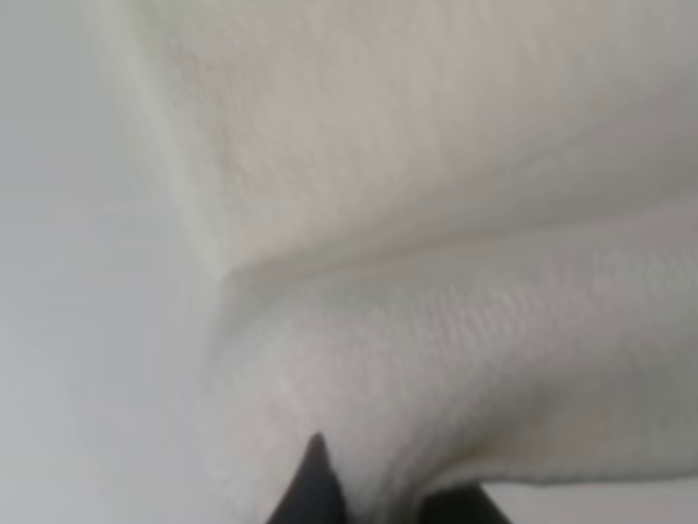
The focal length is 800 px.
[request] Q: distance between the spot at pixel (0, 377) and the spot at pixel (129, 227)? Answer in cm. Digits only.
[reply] 6.0
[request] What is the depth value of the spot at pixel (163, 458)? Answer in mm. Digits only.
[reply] 239
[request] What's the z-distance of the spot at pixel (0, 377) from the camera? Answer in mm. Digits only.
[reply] 241
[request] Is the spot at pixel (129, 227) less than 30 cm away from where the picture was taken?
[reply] yes
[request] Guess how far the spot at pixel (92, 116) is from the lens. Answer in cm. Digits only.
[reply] 23.5
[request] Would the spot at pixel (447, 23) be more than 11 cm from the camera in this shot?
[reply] yes
